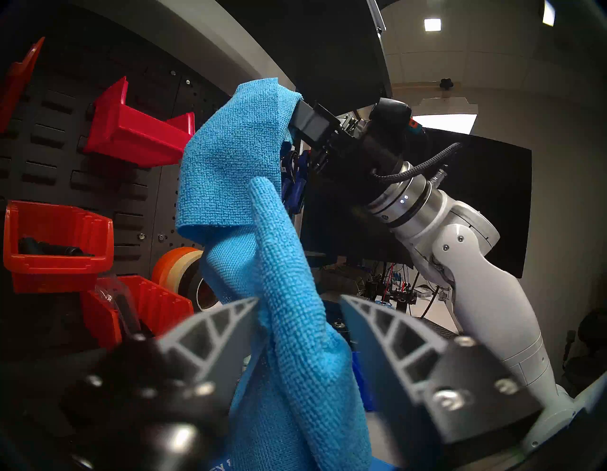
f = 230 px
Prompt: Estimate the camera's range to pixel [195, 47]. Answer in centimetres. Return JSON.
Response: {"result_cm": 50.8}

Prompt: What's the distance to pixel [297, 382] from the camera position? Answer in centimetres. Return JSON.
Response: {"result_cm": 9.7}

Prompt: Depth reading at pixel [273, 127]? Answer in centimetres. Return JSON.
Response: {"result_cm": 18.1}

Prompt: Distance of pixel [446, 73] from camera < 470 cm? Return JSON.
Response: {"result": true}

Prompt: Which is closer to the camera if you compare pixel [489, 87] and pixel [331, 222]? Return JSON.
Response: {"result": "pixel [331, 222]"}

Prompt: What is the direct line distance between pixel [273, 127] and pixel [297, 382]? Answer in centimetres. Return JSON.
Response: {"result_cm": 17.6}

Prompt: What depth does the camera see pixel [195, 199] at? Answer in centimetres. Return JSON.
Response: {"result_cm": 15.3}

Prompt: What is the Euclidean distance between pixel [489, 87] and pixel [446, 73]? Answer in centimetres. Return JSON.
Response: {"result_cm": 48.4}

